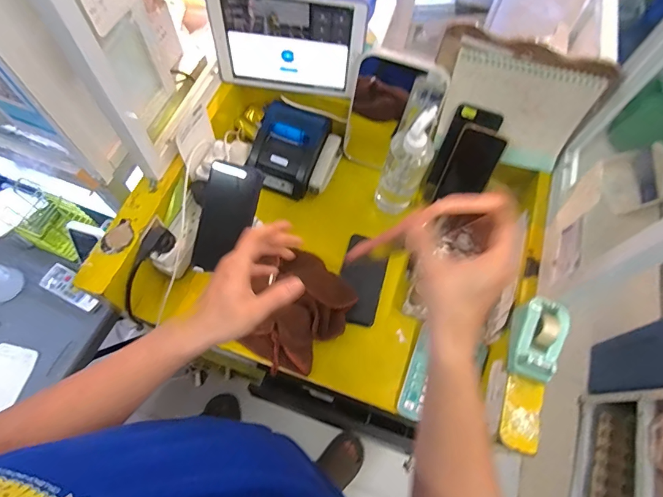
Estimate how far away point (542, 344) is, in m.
0.505
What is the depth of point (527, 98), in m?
0.590
